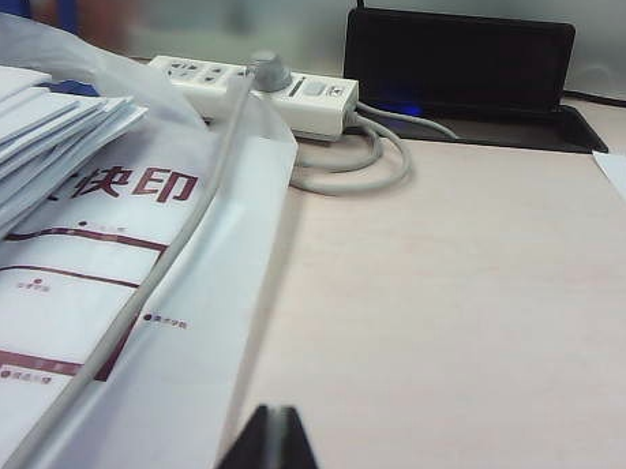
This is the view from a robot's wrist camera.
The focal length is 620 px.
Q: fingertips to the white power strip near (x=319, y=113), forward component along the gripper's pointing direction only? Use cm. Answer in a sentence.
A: To be level with the white power strip near (x=319, y=113), the gripper must still advance 40.0 centimeters.
